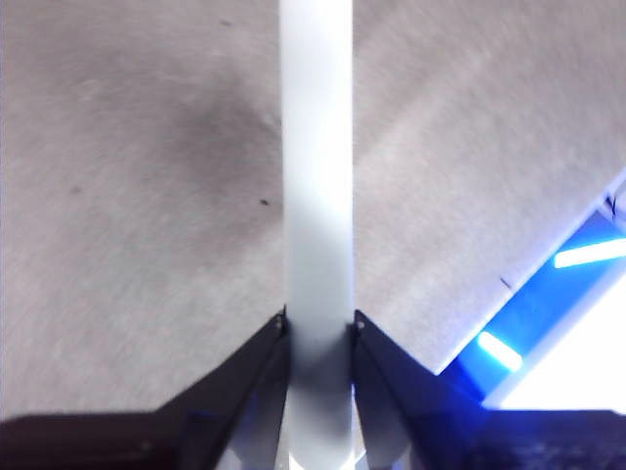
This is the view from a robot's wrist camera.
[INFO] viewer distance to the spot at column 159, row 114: 29.4 centimeters
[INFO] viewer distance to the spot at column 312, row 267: 11.2 centimeters
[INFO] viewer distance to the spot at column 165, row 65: 29.6 centimeters
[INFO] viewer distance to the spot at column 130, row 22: 30.0 centimeters
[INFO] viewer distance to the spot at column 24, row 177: 29.8 centimeters
